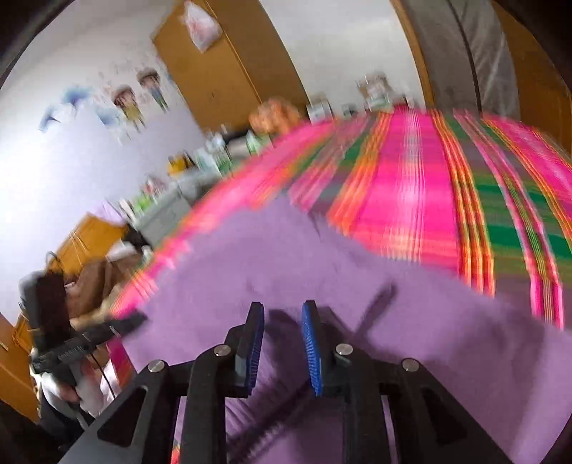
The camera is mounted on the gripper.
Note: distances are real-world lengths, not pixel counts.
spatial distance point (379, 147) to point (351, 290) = 27 cm
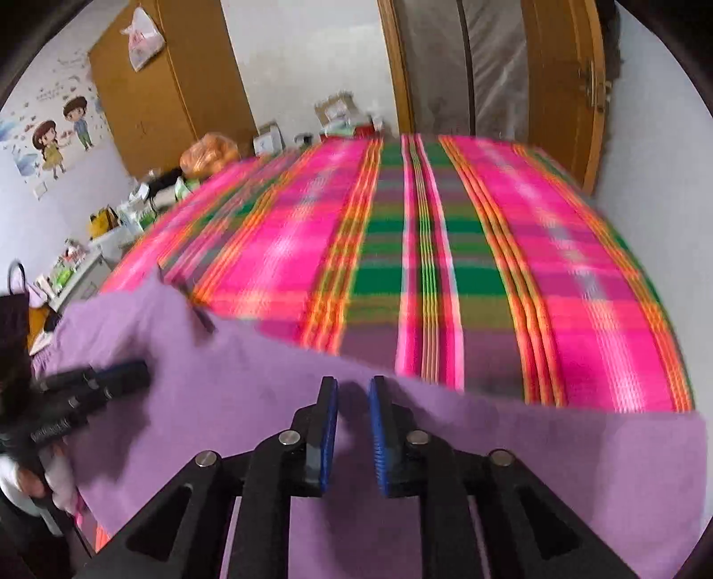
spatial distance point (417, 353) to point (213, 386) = 13 cm
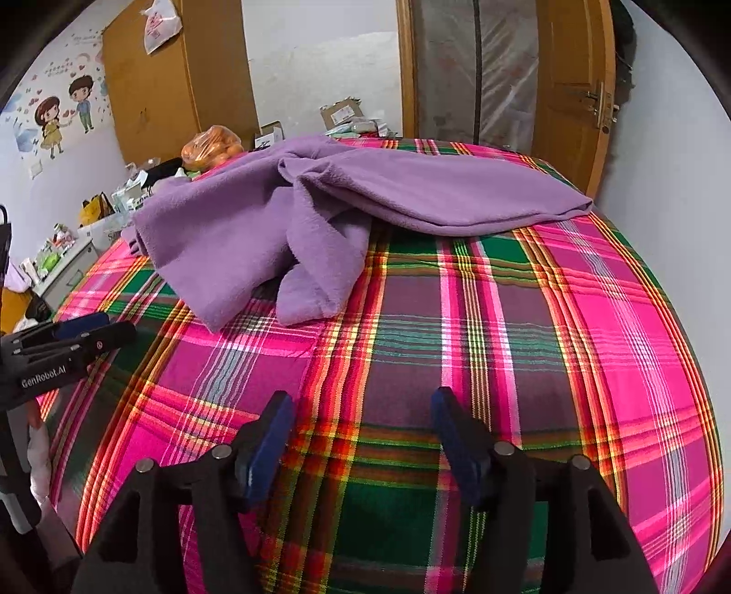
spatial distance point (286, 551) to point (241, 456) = 5 cm
